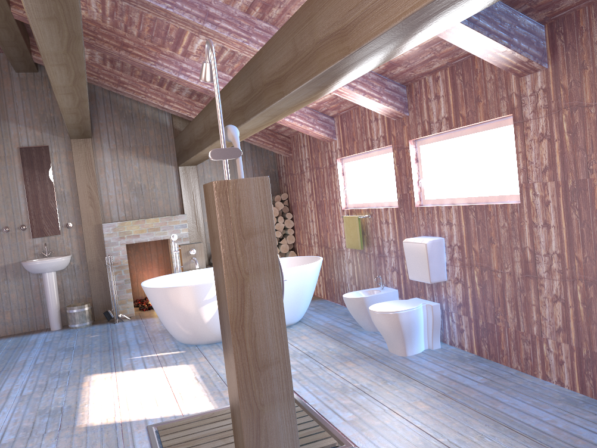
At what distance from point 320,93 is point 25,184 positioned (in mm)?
5226

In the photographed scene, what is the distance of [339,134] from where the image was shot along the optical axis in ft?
19.4

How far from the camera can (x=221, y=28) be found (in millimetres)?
4000

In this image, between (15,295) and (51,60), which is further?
(15,295)

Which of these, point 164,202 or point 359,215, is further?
point 164,202

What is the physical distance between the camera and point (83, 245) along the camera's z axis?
282 inches

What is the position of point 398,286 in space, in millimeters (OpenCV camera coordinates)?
(962, 600, 5090)

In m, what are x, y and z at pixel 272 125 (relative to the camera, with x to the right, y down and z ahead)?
(-0.35, -1.32, 7.07)

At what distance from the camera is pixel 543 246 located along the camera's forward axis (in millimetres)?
3312

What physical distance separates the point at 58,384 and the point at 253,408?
2.90m

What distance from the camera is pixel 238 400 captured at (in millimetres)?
2370

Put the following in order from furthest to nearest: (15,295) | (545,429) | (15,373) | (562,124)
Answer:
(15,295) > (15,373) > (562,124) > (545,429)

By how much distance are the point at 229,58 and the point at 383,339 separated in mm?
3029

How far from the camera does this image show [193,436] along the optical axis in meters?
3.18

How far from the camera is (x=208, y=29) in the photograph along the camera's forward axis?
3.99 m

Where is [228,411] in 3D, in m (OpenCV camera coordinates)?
(-0.46, 1.24, 3.49)

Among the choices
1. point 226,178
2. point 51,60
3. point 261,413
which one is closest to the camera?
point 261,413

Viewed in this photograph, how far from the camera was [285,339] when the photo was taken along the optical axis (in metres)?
2.41

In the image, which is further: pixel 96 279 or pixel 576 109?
pixel 96 279

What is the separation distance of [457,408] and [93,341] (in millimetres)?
4301

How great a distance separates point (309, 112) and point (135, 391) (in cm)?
340

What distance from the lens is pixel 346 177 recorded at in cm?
603

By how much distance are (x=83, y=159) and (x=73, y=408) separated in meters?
4.07
